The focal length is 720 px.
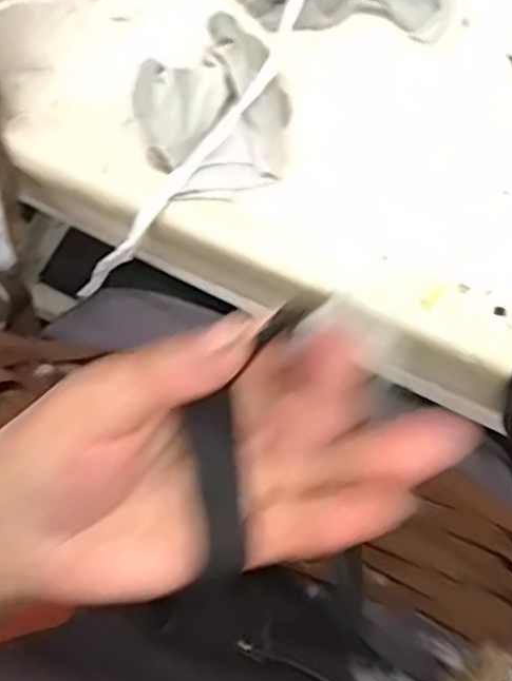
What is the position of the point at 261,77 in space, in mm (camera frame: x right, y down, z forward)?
(3, -152, 408)

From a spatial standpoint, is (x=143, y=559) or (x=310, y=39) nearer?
(x=143, y=559)

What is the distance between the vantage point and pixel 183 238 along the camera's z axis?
0.41m

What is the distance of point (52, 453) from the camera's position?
20.3cm

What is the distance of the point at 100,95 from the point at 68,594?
308mm

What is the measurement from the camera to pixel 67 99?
0.43 m

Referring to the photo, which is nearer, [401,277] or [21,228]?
[401,277]

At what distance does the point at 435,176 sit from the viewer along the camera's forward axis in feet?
1.38

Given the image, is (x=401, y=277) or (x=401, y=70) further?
(x=401, y=70)

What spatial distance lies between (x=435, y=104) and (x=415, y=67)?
0.091 ft

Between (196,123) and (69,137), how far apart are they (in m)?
0.08

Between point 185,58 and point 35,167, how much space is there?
11.2cm

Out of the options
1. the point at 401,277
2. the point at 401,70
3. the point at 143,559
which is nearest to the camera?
the point at 143,559

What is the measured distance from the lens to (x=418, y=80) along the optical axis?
17.13 inches

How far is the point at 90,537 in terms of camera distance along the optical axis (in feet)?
0.74

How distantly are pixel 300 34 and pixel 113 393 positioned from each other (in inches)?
12.25

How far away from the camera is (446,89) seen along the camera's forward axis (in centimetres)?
43.4

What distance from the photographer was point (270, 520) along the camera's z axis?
0.720 ft

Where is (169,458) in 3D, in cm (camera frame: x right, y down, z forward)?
(-2.7, 3.7, 22.7)

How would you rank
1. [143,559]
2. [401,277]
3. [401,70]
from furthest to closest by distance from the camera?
[401,70]
[401,277]
[143,559]

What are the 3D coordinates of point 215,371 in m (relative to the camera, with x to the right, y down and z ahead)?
(-0.011, 0.008, 0.189)

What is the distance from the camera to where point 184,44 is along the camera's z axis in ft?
1.42

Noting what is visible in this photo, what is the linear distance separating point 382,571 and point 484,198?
22.5 centimetres
